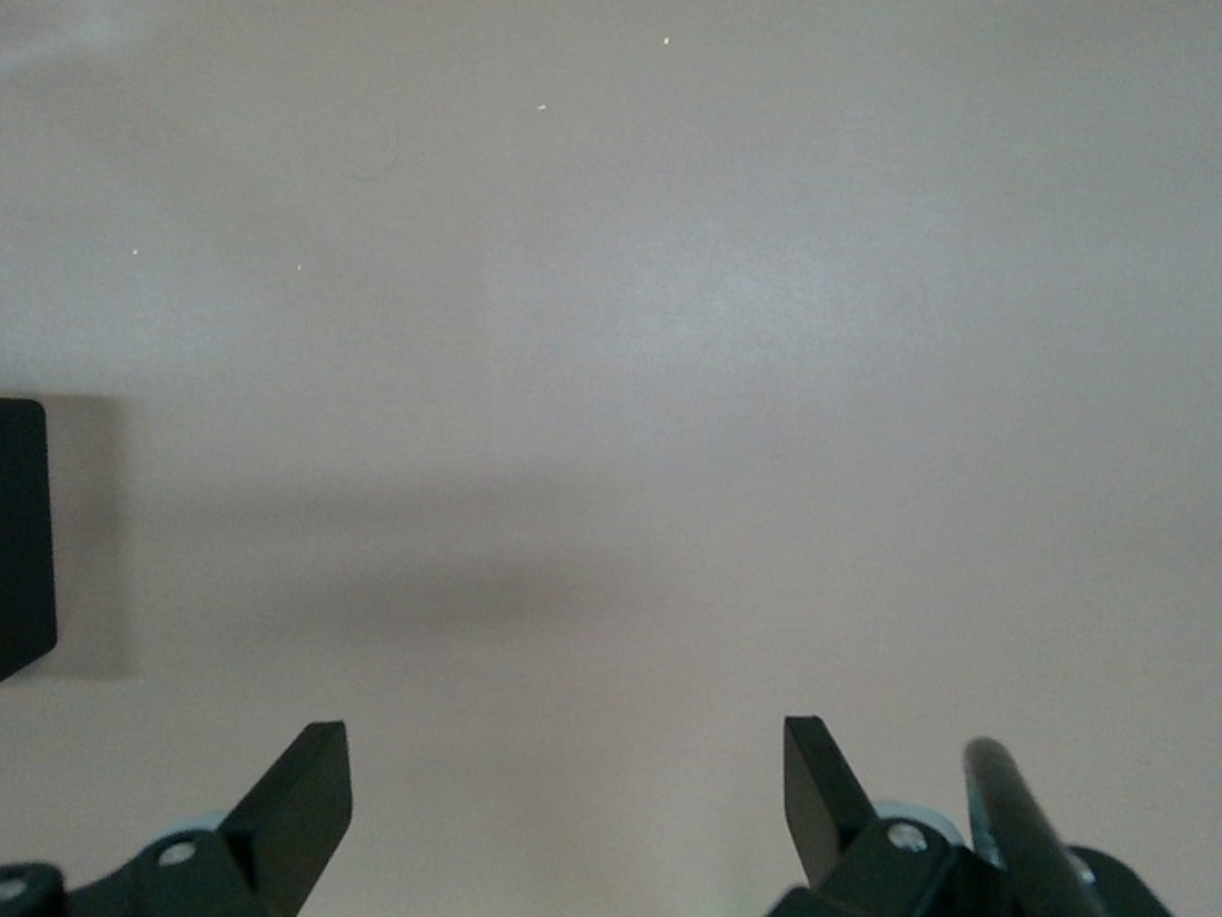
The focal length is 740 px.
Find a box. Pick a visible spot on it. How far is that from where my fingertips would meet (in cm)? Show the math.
Where the fingertips would meet: pixel (567, 730), depth ≈ 16.4 cm
Box: pixel (21, 537), depth ≈ 59.5 cm
Ahead = object depth − fingertip depth = 59.5 − 16.4 = 43.1 cm
Right of the fingertips ≈ -47.2 cm
Down from the fingertips ≈ 0.2 cm
Straight-line distance = √(ahead² + right² + down²) = √(43.1² + (-47.2)² + 0.2²) = 63.9 cm
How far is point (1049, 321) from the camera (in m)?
0.617
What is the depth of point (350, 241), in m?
0.610
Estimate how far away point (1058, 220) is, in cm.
60.7
